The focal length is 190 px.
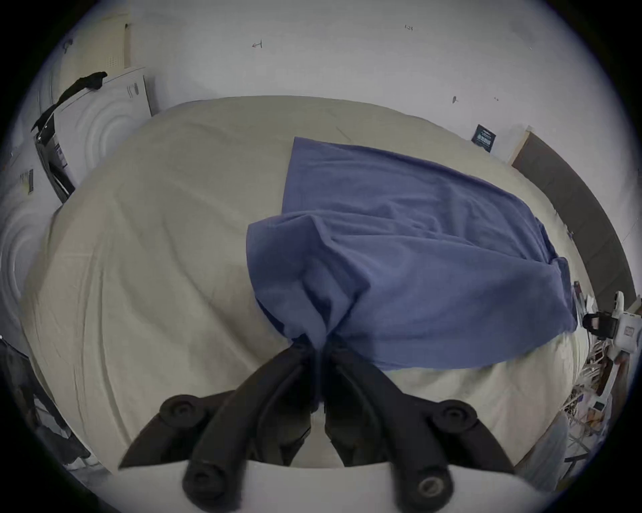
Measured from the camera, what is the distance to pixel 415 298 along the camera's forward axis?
0.446 ft

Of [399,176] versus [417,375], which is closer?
[417,375]

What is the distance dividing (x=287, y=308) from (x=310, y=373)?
0.152 feet

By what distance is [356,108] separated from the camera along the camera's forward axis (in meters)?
0.505

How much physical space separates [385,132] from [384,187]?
0.275m

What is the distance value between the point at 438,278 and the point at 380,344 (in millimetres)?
79

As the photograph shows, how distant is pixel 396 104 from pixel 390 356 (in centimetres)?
102.4

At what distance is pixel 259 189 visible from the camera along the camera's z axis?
197 mm

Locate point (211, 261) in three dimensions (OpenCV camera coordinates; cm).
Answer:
(-9.3, 0.3, 14.3)

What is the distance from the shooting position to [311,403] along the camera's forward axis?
82mm

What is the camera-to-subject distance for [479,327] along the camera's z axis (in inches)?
5.07

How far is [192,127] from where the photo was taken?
1.062 feet

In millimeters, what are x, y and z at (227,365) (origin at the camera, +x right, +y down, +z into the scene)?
(-63, 73, 104)

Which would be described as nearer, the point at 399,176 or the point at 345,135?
the point at 399,176

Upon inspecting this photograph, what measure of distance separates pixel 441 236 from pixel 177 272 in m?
0.255

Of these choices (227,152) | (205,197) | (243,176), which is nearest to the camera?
(205,197)

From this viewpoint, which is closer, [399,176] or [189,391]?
[189,391]

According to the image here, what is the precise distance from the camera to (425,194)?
216mm

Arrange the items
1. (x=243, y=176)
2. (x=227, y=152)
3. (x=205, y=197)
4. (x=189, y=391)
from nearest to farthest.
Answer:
1. (x=189, y=391)
2. (x=205, y=197)
3. (x=243, y=176)
4. (x=227, y=152)

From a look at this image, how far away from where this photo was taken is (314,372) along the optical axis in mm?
88

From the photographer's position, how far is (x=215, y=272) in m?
0.139

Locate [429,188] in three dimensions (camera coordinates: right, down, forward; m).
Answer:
(0.150, -0.095, 0.224)

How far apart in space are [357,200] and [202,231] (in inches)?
6.39
